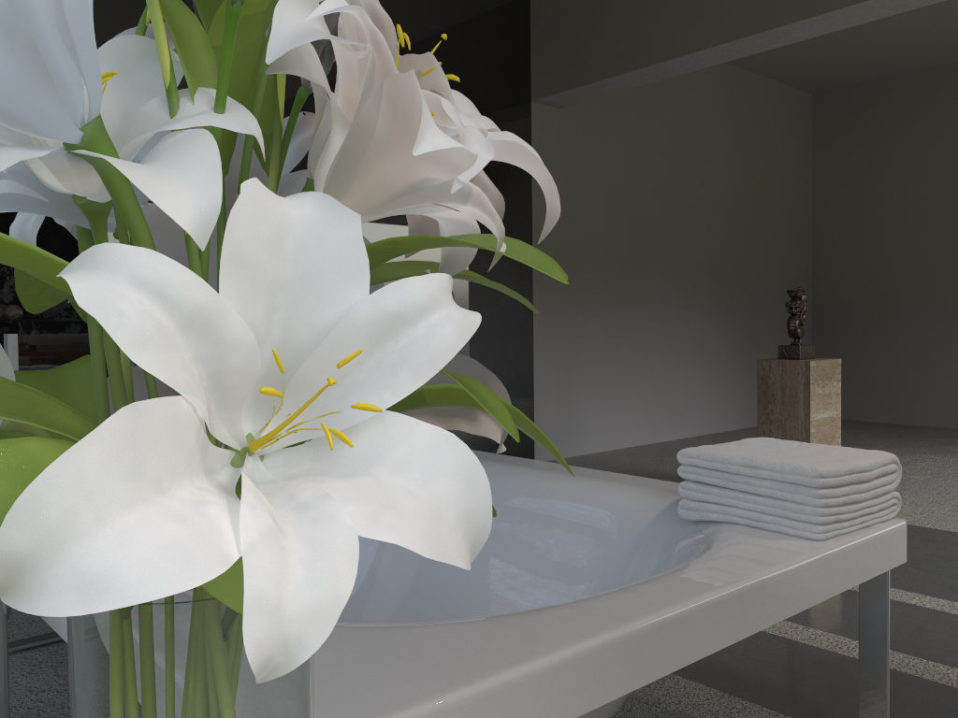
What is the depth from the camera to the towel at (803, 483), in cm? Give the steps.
Opposite edges: (678, 474), (901, 501)
Real size across the line of sight ≈ 44.6 cm
Apparent size = √((901 − 678)² + (501 − 474)²) = 225 px
Focal length ≈ 830 px
Depth = focal length × real size ÷ apparent size = 830 × 44.6 ÷ 225 = 164.5 cm
